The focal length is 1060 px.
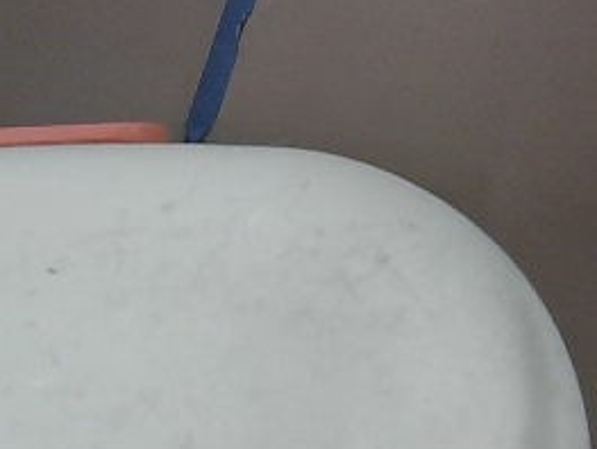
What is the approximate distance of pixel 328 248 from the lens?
6.74 inches

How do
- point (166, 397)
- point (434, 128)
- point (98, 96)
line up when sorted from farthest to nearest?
point (98, 96), point (434, 128), point (166, 397)

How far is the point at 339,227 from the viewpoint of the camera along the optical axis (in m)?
0.17

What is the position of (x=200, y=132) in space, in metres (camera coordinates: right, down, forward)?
(-0.034, -0.032, 0.371)

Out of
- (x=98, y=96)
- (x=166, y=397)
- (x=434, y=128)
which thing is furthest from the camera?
(x=98, y=96)

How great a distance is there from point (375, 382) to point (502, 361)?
0.067ft

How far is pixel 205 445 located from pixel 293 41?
22.2 cm

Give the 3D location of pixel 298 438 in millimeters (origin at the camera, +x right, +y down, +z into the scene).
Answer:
(0, 34, 166)

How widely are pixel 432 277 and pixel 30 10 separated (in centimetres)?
26.2

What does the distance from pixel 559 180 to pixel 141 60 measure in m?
0.15

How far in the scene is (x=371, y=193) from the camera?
0.586 ft

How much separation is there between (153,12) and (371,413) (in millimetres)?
245

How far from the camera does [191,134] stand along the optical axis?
372mm

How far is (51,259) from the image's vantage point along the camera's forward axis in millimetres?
178

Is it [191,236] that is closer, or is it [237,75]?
[191,236]

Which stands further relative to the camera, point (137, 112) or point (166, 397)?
point (137, 112)

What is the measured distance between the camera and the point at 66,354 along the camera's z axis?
174mm

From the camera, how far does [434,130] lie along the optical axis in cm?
35.6

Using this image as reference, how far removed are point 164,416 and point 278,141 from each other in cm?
20.5

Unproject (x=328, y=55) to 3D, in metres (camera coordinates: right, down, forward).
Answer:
(0.010, -0.058, 0.364)

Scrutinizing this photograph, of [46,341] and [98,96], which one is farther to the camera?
[98,96]

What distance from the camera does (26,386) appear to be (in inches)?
6.87

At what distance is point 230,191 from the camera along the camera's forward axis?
17.8 centimetres
